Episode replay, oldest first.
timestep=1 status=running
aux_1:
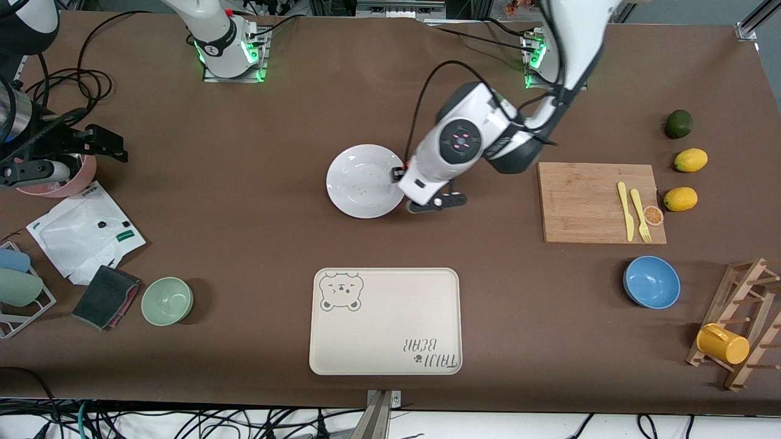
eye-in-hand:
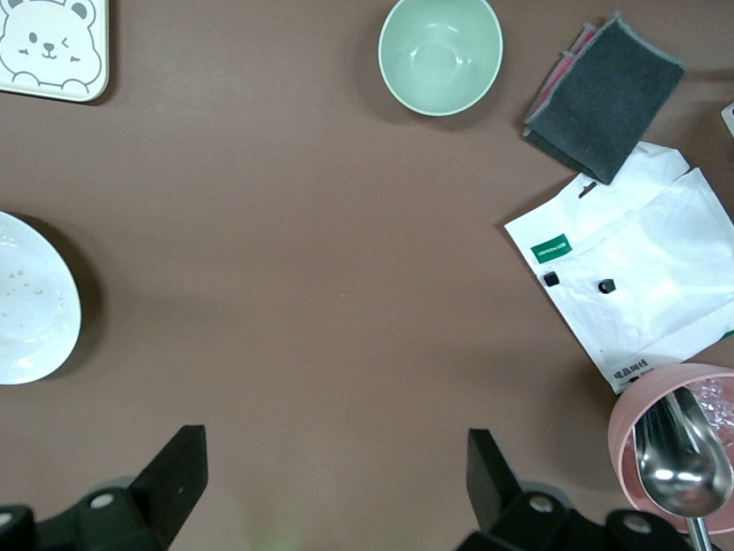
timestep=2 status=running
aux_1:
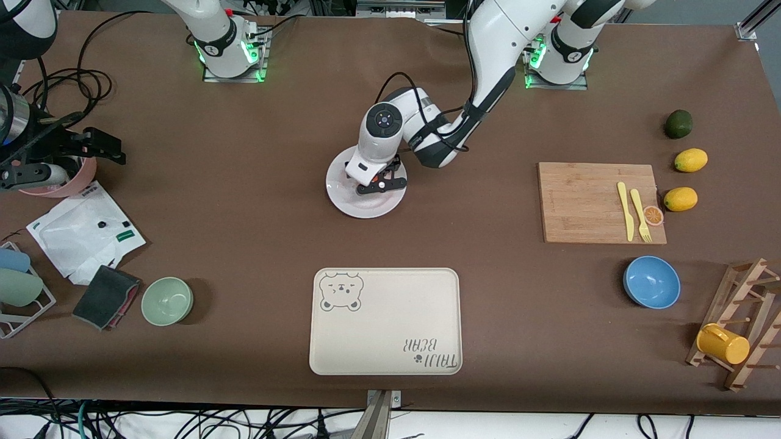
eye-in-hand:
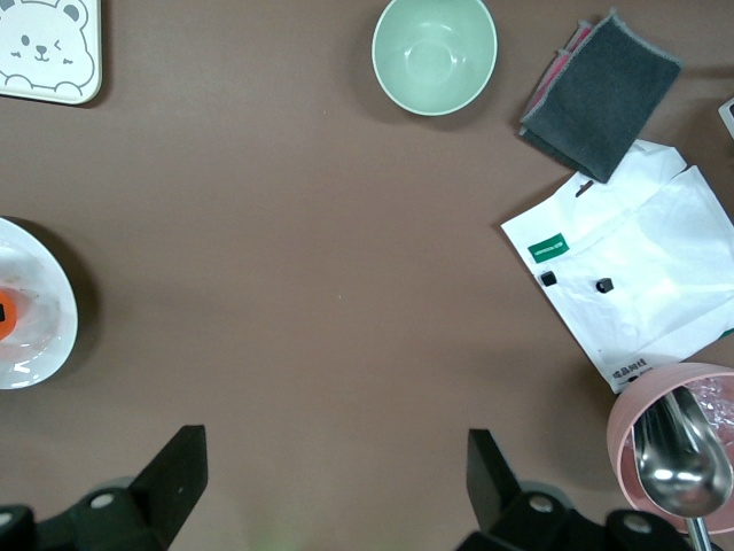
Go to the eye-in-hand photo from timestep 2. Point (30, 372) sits 55 cm from the camera.
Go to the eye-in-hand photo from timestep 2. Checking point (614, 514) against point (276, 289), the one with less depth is point (614, 514).
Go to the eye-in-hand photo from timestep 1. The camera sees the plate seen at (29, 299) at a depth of 56 cm.
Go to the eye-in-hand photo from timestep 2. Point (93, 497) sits 11 cm from the camera.
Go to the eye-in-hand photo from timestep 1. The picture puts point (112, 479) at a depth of 62 cm.
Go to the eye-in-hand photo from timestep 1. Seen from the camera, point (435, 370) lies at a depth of 57 cm.
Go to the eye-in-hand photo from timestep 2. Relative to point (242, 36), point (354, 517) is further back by 14 cm.
